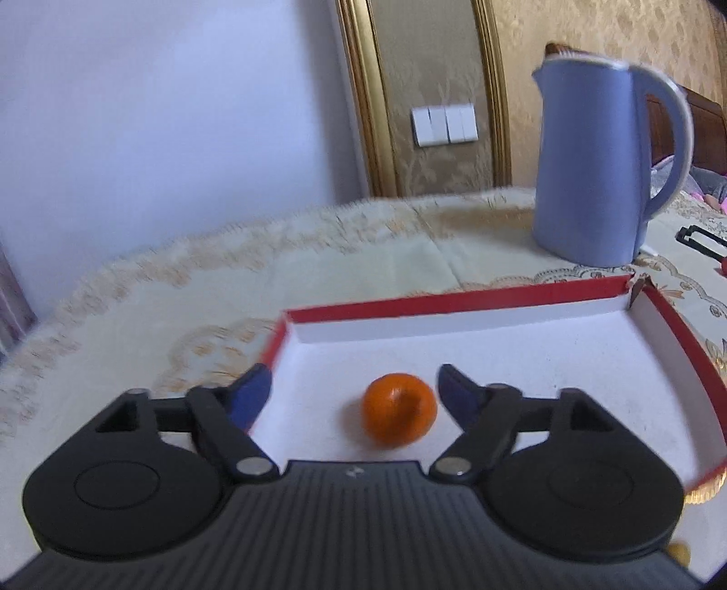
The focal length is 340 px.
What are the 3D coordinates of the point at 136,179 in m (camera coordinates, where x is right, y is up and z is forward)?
(-0.581, 0.288, 0.732)

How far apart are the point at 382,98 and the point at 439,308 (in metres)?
0.620

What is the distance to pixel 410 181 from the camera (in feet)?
2.662

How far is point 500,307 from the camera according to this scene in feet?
0.827

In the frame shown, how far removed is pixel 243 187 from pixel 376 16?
549 mm

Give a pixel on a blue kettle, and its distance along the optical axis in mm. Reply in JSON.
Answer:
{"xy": [595, 168], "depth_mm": 266}

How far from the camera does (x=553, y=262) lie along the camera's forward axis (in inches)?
13.24

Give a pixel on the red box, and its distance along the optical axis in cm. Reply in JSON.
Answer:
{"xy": [455, 302], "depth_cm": 25.6}

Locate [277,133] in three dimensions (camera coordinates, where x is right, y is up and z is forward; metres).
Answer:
(-0.195, 0.387, 0.774)

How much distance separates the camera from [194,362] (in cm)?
28.7

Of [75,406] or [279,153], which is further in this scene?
[279,153]

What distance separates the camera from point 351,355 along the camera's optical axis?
0.866 feet

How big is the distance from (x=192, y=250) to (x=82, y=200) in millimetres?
554

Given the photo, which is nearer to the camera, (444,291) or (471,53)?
(444,291)

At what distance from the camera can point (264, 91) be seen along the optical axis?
716mm

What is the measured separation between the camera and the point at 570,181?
0.296 m

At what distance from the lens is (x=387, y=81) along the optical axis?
68.2 centimetres

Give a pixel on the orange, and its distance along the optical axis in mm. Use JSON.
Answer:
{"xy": [399, 407], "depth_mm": 179}

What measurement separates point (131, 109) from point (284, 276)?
2.328 feet
